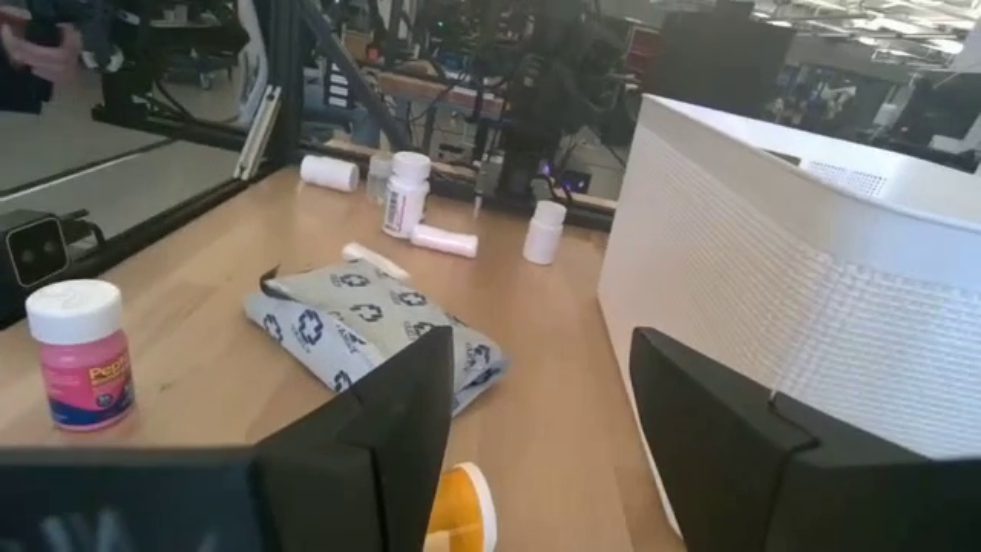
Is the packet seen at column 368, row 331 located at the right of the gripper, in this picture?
no
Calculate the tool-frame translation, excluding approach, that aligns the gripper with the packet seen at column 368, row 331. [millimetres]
left by 91 millimetres, down by 98 millimetres
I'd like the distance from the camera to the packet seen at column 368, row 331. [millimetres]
336 millimetres
